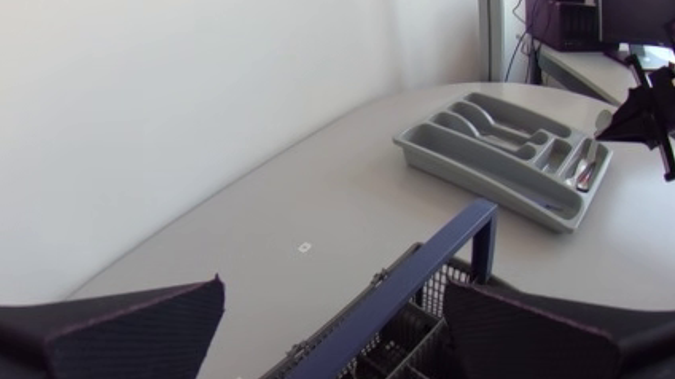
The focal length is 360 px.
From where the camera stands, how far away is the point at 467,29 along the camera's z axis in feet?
3.993

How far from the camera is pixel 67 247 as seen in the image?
51.1cm

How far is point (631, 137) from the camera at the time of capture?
1.052ft

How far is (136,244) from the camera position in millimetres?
617

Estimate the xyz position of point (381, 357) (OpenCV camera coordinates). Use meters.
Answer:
(0.044, 0.166, 0.330)

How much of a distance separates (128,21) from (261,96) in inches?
12.70

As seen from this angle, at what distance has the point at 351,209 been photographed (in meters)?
0.598

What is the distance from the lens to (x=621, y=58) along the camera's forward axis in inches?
39.99

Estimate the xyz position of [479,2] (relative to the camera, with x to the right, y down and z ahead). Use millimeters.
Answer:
(395, -519, 849)

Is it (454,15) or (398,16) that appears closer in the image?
(398,16)

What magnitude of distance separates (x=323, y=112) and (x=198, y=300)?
2.663 feet

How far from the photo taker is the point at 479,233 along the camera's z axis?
0.880ft

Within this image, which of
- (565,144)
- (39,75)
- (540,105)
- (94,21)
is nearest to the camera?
(39,75)

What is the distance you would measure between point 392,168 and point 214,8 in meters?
0.454

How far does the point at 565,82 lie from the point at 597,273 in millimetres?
992

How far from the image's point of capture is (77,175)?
0.499 m

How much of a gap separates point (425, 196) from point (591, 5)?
1.172 metres

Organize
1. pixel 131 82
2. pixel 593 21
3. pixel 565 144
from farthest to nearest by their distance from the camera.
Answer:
1. pixel 593 21
2. pixel 565 144
3. pixel 131 82

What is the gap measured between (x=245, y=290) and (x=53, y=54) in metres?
0.482

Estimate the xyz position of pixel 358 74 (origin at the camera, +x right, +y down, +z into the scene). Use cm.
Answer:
(5.6, -30.1, 90.7)

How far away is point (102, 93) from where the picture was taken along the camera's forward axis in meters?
0.494

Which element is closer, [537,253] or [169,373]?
[169,373]

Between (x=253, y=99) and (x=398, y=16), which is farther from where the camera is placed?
(x=398, y=16)
